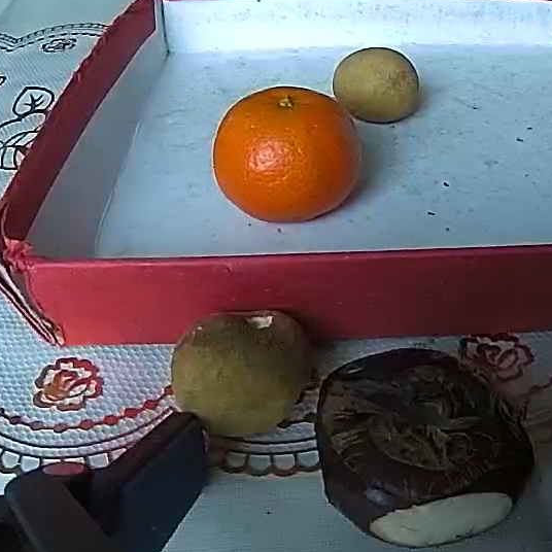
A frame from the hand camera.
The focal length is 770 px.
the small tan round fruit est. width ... 0.03 metres
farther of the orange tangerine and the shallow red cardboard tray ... the orange tangerine
